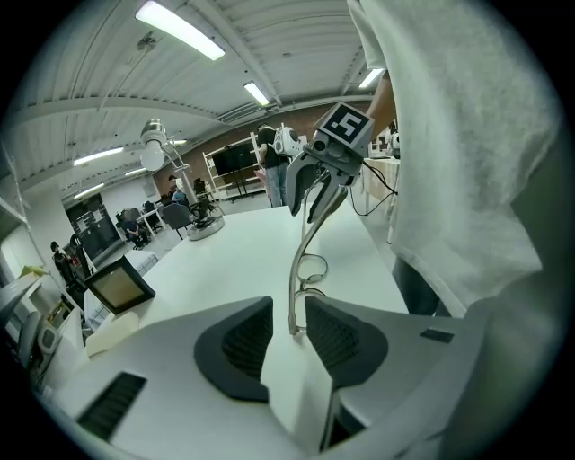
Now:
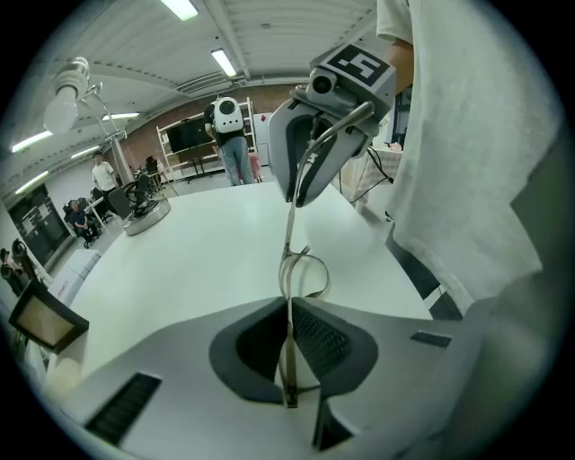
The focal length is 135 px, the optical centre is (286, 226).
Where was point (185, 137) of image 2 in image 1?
[229, 162]
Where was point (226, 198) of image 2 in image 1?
[266, 217]
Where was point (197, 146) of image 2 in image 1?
[239, 170]
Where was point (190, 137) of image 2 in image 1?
[234, 162]
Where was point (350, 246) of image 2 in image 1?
[348, 250]
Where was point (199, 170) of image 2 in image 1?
[242, 191]
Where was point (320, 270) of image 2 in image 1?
[321, 264]
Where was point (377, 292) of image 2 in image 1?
[358, 279]
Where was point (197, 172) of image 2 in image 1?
[240, 192]
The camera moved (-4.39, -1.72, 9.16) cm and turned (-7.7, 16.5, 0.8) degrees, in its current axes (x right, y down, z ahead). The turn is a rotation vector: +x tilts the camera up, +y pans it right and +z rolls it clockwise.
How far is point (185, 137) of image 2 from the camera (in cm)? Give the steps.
In image 1: (229, 162)
Lens distortion: too large to triangulate
Depth ≈ 295.1 cm
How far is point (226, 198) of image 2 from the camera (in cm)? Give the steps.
In image 1: (266, 217)
Lens distortion: small
Corrected for the turn = (266, 217) rotated by (7.7, -16.5, -0.8) degrees = (222, 197)
Shift in x = 222 - 226 = -4 px, too small to triangulate
Depth ≈ 32.5 cm
